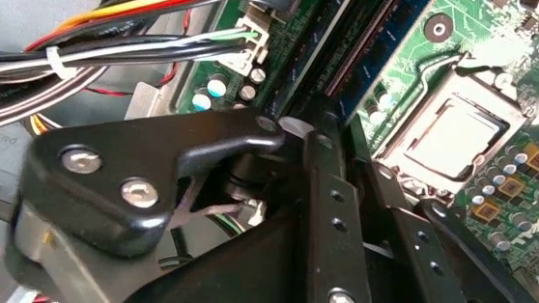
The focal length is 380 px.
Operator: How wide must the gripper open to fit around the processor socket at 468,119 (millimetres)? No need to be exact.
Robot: 55 mm.
